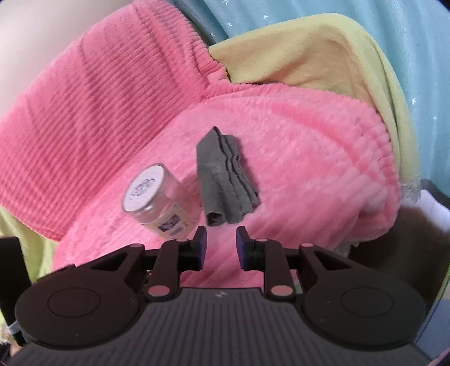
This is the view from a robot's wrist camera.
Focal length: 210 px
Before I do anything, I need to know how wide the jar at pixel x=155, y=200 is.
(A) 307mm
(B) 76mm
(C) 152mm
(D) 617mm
B
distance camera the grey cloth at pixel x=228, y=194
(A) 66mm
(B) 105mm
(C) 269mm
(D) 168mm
C
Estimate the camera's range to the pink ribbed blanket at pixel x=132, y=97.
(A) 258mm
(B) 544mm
B
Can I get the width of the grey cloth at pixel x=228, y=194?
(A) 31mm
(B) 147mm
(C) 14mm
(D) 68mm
D
